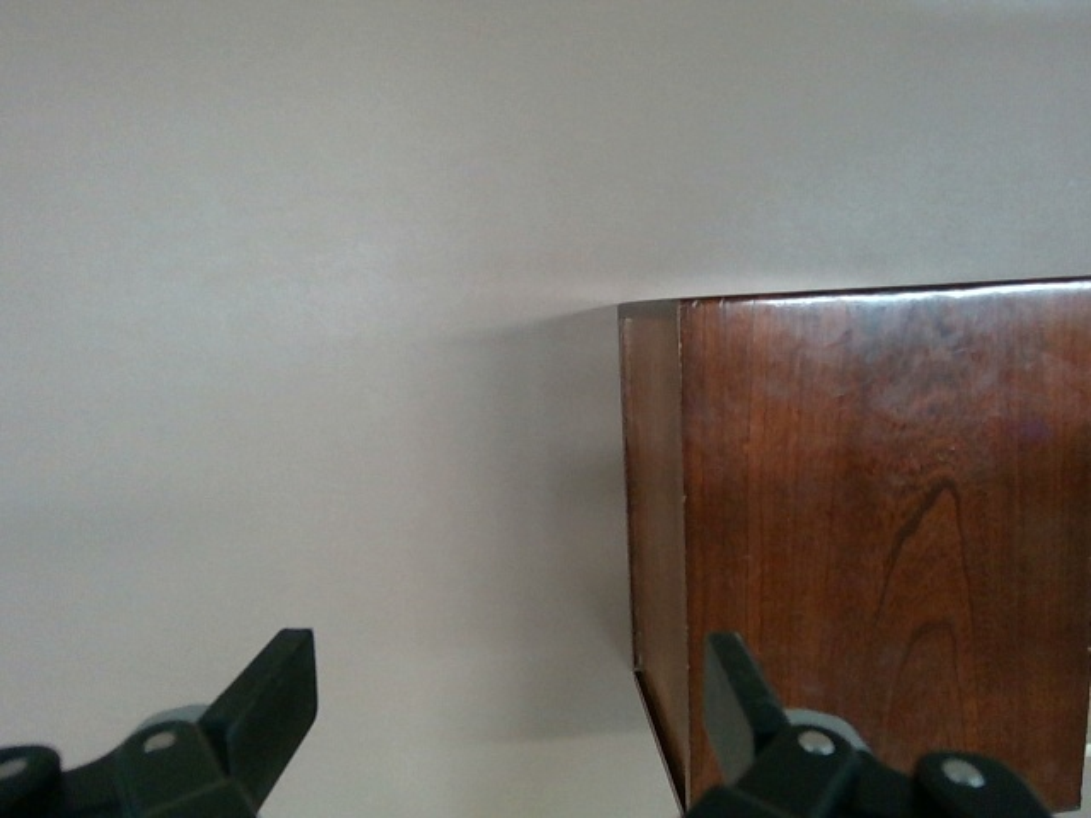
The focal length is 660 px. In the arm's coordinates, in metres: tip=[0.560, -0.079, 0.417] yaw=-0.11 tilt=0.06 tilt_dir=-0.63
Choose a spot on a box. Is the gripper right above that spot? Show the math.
Box: at (887, 530)
Where the gripper would land: (515, 431)
Offset right in the image ≈ 0.221 m
Offset up in the image ≈ -0.037 m
Image right, in the arm's axes = (cos(yaw), sin(yaw)) = (cos(-0.11), sin(-0.11)) = (0.994, -0.110)
Image up, in the arm's axes = (-sin(yaw), cos(yaw)) = (0.110, 0.994)
Move = offset right × image right + offset up × image up = 0.221 × (0.994, -0.110) + (-0.037) × (0.110, 0.994) = (0.216, -0.061) m
Goal = tip + move = (0.560, -0.079) + (0.216, -0.061) = (0.776, -0.140) m
Length of the move = √(0.216² + (-0.061)²) = 0.224 m
Lined up (within 0.02 m)? 0.224 ≥ 0.02, so no
